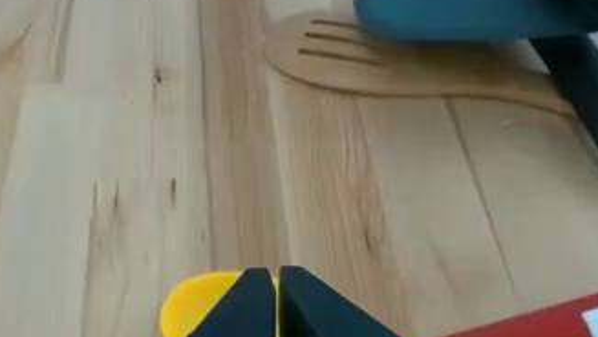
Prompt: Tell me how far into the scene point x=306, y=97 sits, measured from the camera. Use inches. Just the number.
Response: 12.2

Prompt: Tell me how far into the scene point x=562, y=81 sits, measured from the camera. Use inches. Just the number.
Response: 12.0

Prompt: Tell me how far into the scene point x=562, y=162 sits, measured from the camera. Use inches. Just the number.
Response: 11.5

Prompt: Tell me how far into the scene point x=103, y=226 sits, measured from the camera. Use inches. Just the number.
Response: 10.1

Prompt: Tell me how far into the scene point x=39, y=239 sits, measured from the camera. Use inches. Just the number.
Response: 9.9

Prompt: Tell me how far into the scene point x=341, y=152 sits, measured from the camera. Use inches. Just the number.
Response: 11.4

